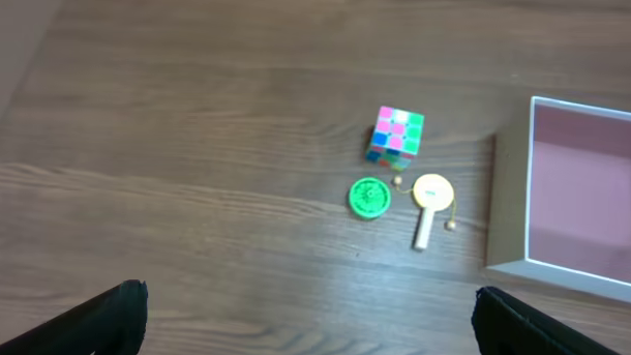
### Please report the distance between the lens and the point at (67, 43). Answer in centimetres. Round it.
roughly 55 centimetres

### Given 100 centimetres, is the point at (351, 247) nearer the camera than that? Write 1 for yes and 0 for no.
1

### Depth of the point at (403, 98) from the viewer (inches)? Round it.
roughly 20 inches

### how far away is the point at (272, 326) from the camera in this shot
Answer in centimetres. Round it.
roughly 40 centimetres

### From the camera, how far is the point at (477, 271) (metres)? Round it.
roughly 0.41 metres

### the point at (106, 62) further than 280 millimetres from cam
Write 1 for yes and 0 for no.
1

